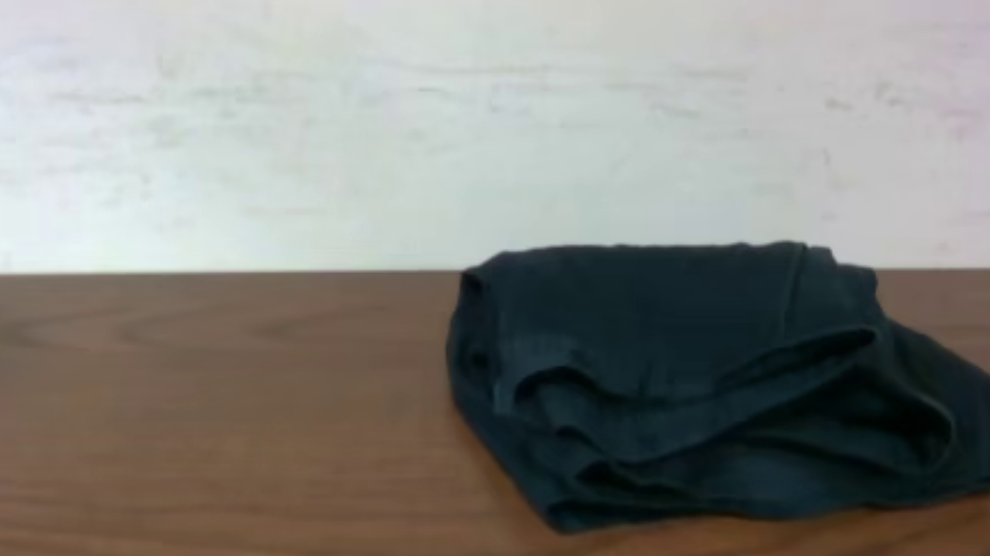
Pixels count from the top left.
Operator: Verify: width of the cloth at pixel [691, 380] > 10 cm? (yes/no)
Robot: yes
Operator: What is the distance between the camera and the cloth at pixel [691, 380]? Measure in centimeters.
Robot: 39.6
